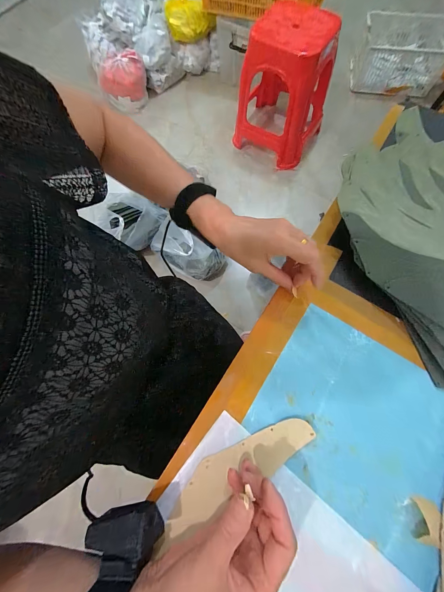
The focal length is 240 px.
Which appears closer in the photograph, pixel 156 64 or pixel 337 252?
pixel 337 252

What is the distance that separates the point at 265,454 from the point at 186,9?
7.432ft

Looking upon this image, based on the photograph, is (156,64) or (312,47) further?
(156,64)

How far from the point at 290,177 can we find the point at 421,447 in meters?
1.304

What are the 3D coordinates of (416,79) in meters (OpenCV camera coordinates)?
(1.156, -1.288, 1.308)

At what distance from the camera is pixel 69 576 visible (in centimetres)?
24.8

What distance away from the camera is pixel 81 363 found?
0.662ft

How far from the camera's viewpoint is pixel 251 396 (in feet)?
0.961

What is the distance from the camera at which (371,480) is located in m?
0.269

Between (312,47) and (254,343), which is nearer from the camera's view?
(254,343)

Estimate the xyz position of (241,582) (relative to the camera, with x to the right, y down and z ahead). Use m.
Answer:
(0.015, 0.216, 0.201)

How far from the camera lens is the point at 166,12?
1375mm

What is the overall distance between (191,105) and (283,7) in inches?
31.19

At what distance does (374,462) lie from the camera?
272 mm

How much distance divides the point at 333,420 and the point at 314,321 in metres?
0.112

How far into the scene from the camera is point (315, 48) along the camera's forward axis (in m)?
0.850

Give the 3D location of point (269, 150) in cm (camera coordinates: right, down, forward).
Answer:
(26.1, -80.8, 125.9)

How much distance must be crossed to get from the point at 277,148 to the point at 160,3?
1.347 m

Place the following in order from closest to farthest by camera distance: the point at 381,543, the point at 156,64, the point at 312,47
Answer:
the point at 381,543, the point at 312,47, the point at 156,64

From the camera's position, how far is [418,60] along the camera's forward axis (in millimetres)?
1228

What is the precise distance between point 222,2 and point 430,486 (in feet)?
6.855

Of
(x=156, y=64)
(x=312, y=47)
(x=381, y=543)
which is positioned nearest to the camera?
(x=381, y=543)

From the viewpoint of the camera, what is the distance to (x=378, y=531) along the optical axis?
25.9 centimetres
